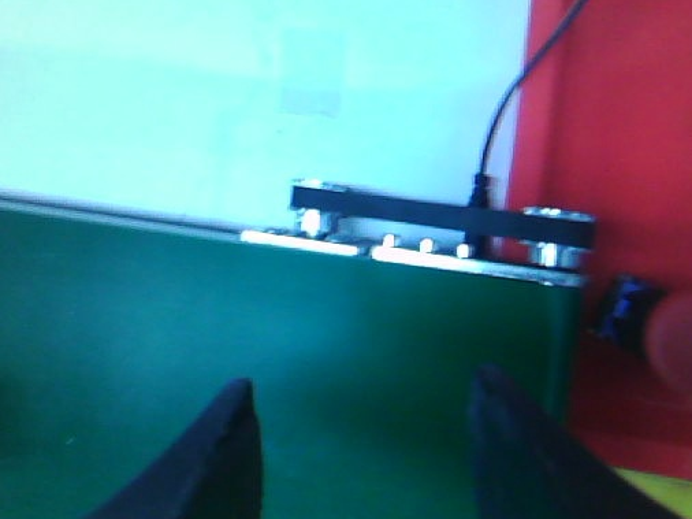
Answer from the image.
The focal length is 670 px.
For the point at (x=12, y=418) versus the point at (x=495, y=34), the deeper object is the point at (x=495, y=34).
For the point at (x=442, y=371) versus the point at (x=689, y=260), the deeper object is the point at (x=689, y=260).
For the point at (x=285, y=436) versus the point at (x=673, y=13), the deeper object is the point at (x=673, y=13).
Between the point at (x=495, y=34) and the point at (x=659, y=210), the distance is 11.0 centimeters.
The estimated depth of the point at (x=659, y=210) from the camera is 30.3 centimeters.
